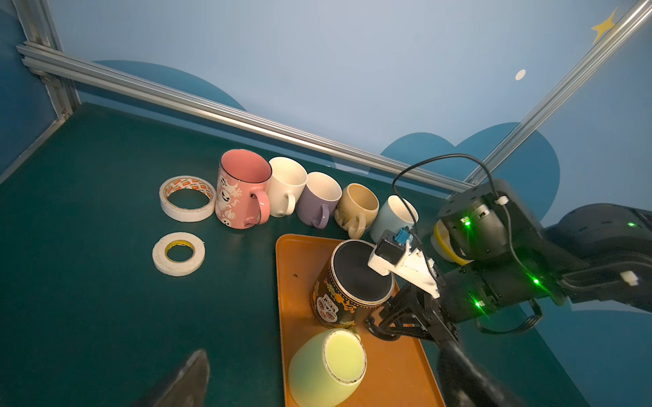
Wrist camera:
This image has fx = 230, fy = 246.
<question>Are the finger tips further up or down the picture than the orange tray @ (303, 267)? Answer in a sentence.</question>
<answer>The finger tips are further down in the picture.</answer>
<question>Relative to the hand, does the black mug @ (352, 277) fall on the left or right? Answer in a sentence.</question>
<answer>The side of the gripper that the black mug @ (352, 277) is on is the right.</answer>
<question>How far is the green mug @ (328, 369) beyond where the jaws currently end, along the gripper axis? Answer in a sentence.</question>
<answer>The gripper's remaining advance to be level with the green mug @ (328, 369) is 8.9 cm.</answer>
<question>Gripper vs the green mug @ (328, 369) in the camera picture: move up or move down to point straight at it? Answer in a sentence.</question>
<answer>Going by the hand-eye camera, the hand must shift toward the green mug @ (328, 369) down.</answer>
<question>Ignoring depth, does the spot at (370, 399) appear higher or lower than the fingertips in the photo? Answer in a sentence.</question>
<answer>In the photo, the spot at (370, 399) appears lower than the fingertips.</answer>
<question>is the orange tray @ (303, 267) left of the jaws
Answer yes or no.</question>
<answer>Yes.</answer>
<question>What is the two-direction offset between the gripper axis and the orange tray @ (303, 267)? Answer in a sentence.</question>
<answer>The sideways and vertical offset from the gripper's axis to the orange tray @ (303, 267) is 3.5 cm left and 18.3 cm down.</answer>
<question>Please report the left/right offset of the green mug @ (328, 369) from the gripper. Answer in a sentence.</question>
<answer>The side-to-side move that centers the gripper on the green mug @ (328, 369) is 0.7 cm right.</answer>
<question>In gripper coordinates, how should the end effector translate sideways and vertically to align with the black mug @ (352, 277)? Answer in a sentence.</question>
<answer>In the tool frame, pointing the fingers straight at the black mug @ (352, 277) calls for a shift of 4.5 cm right and 12.9 cm down.</answer>
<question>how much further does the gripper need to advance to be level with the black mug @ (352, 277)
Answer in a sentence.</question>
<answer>In the pointing direction, the distance still to close between the jaws and the black mug @ (352, 277) is 19.5 cm.</answer>
